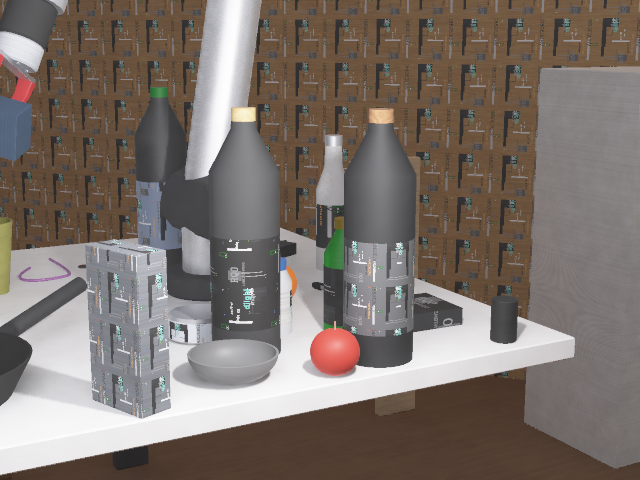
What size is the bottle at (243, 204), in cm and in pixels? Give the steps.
Real size ≈ 28.2 cm
Edges: (243, 107), (245, 338)
Size in the image = √((245 - 243)² + (338 - 107)²) = 231 px
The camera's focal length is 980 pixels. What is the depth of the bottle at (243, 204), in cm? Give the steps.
Distance from the camera = focal length · real size / size in the image = 980 · 28.2 / 231 = 119.6 cm
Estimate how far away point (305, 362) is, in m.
1.220
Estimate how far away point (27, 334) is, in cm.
133.2
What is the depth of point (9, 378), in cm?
105.6
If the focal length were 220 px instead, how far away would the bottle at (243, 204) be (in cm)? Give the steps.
Distance from the camera = focal length · real size / size in the image = 220 · 28.2 / 231 = 26.9 cm
